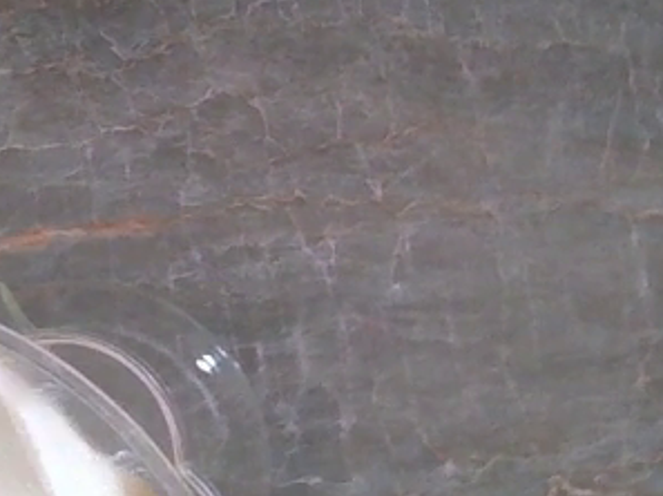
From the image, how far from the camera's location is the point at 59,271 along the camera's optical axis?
10.93 inches

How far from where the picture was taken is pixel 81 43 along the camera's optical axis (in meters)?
0.283

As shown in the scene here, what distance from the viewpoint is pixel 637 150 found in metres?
0.299

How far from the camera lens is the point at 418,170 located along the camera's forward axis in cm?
29.1

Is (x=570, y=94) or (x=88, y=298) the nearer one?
(x=88, y=298)

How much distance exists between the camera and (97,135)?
0.925 feet

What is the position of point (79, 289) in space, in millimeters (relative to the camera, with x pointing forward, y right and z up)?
(278, -83, -14)

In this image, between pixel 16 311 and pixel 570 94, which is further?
pixel 570 94

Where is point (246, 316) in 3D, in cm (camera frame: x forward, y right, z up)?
(28.3, -2.8, -2.2)

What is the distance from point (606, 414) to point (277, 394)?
10.5 cm

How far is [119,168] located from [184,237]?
31mm

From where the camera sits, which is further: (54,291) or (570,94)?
(570,94)

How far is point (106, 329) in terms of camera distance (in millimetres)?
278

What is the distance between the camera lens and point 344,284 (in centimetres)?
28.7

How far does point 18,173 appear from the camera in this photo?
278 millimetres

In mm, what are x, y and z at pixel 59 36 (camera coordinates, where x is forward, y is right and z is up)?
(283, -91, 71)

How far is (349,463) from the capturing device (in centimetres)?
28.3

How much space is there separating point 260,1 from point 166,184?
6.9 cm

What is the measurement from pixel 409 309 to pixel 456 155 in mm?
52

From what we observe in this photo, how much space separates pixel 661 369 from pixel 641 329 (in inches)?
0.56

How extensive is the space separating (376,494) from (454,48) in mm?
147
